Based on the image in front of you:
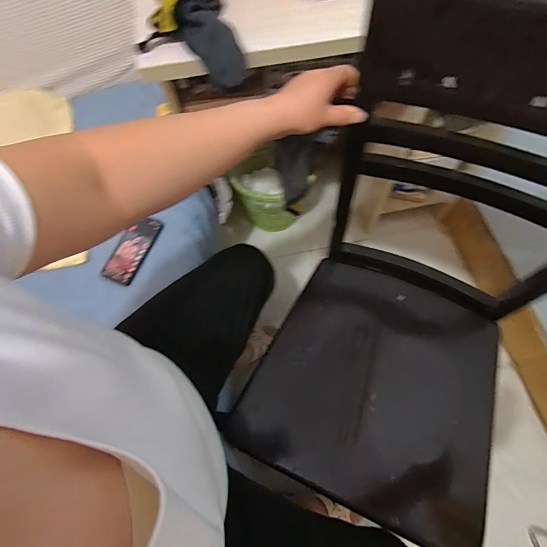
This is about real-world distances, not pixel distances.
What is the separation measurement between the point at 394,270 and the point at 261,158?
659 millimetres

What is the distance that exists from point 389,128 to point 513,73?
134 mm

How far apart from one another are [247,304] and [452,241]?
2.906 feet

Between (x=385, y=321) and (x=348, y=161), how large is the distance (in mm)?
346

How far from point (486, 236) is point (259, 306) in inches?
33.56

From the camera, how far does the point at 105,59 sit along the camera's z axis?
0.77 meters

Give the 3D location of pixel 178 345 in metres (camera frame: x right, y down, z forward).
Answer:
(-0.160, 0.121, 0.578)

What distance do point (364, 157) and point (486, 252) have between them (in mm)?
827

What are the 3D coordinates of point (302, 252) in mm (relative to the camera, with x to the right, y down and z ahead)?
(99, -72, 1180)

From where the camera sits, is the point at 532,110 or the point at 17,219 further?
the point at 532,110

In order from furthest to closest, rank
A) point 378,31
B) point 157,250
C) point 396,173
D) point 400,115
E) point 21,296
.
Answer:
point 157,250
point 396,173
point 400,115
point 378,31
point 21,296

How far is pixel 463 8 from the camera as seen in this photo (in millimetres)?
344

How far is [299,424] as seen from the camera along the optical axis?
56.6 centimetres

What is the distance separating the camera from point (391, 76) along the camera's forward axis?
0.41 meters

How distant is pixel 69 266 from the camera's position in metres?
0.70

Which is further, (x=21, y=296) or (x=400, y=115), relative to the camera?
(x=400, y=115)

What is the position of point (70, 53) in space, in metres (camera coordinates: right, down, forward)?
(-0.443, -0.481, 0.749)

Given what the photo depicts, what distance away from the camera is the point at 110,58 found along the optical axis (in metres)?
0.77

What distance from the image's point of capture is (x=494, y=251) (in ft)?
3.53

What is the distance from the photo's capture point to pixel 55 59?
0.76 m

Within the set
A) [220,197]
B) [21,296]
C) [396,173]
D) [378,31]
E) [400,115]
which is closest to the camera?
[21,296]

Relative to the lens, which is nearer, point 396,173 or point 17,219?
point 17,219

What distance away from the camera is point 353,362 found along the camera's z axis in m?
0.59
